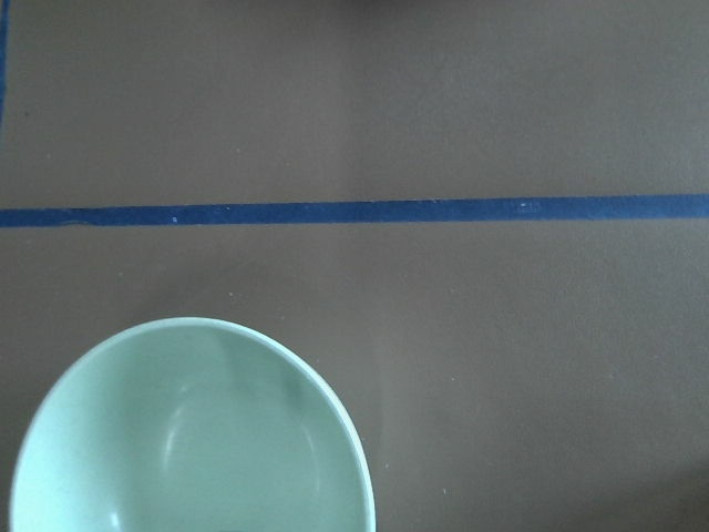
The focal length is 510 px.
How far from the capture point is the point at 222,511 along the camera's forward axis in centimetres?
22.4

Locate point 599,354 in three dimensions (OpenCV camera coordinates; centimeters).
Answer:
(10.0, 3.7, 21.0)

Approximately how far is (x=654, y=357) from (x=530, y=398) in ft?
0.170

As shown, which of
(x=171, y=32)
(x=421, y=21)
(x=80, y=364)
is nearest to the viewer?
(x=80, y=364)

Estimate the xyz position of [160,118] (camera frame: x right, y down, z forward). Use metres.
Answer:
(-0.099, -0.074, 0.260)

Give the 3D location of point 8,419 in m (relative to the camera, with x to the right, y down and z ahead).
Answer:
(-0.174, 0.077, 0.255)

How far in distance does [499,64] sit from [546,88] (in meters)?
0.024

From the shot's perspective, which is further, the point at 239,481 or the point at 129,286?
the point at 129,286

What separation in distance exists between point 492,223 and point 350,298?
0.071 metres

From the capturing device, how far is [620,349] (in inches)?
8.22

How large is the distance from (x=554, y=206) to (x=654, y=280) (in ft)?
0.163

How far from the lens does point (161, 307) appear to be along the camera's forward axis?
0.247 metres

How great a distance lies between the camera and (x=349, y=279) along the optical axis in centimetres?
23.2

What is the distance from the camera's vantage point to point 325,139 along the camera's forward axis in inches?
9.56

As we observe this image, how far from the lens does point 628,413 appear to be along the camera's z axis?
20.5 centimetres

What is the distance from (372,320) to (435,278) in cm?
3.4

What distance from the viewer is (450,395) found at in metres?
0.219

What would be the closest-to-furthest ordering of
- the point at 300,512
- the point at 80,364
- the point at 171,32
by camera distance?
the point at 80,364 → the point at 300,512 → the point at 171,32

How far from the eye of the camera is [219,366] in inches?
8.69

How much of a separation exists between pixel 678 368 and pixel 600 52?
0.138m

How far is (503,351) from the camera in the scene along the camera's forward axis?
21.7cm

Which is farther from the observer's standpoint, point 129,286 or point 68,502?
point 129,286

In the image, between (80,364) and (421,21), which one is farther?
(421,21)
